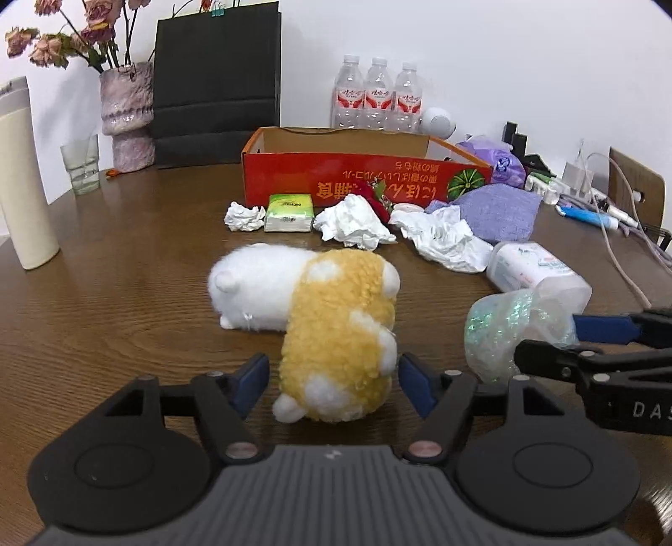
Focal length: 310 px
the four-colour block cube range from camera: not in this picture
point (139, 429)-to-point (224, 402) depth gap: 0.021 metres
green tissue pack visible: yes
